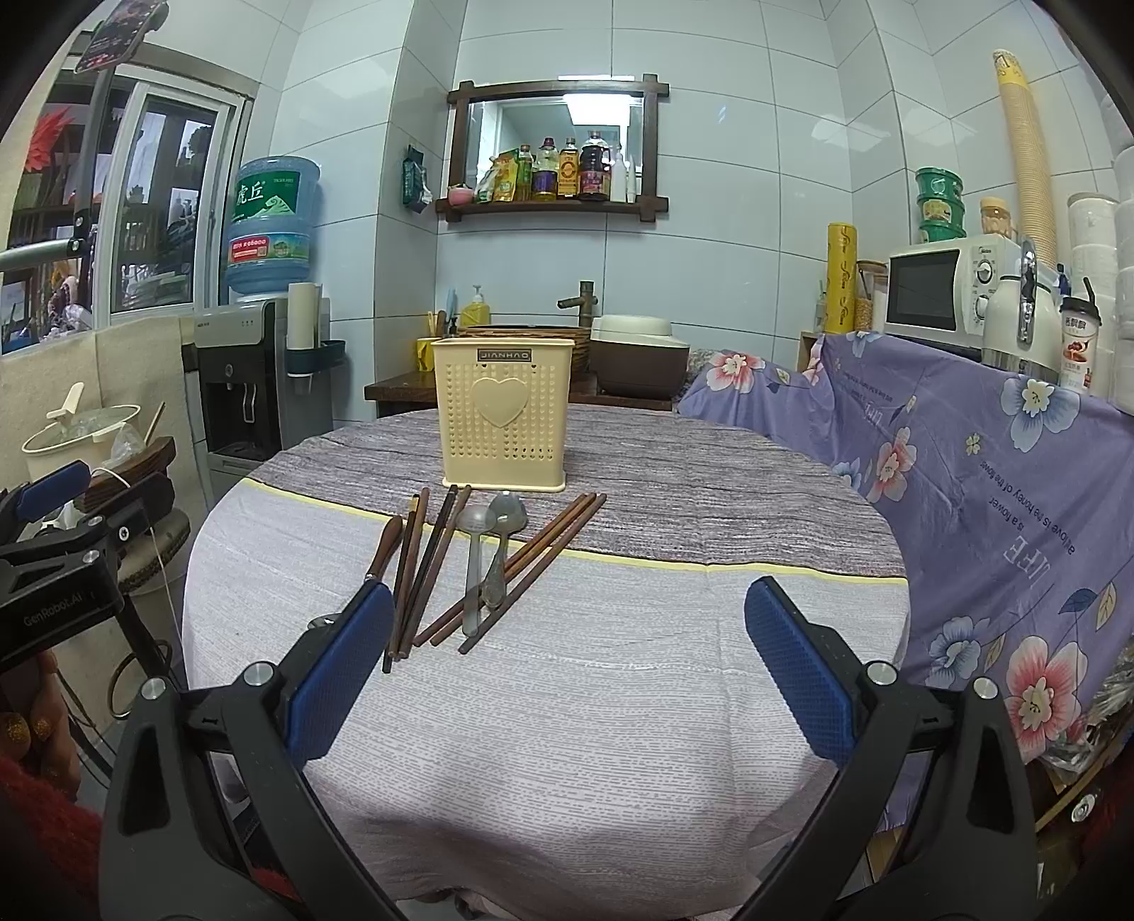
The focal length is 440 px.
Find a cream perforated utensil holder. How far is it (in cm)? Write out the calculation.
Location: (502, 391)
Endpoints: (439, 412), (566, 415)
Apparent size = √((566 − 439)² + (415 − 412)²) = 127 px
True size ≈ 12.9 cm
Distance = focal length × true size / apparent size = 440 × 12.9 / 127 = 44.7 cm
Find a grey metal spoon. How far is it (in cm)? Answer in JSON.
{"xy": [474, 519], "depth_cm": 38.7}
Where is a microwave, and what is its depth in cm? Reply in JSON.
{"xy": [927, 305], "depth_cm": 70.9}
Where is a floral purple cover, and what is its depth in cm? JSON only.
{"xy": [935, 436], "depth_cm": 56.6}
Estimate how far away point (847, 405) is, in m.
0.95
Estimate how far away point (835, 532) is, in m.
0.36
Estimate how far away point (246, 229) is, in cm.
77.3
